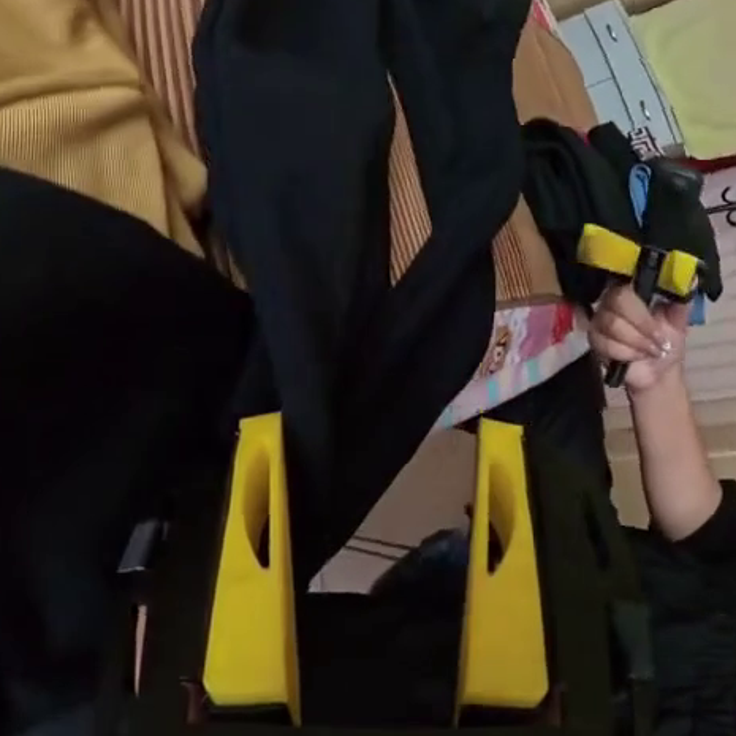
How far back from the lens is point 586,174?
About 2.0 feet
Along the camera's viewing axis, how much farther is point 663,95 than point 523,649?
About 6.0 feet
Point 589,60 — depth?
About 6.6 feet
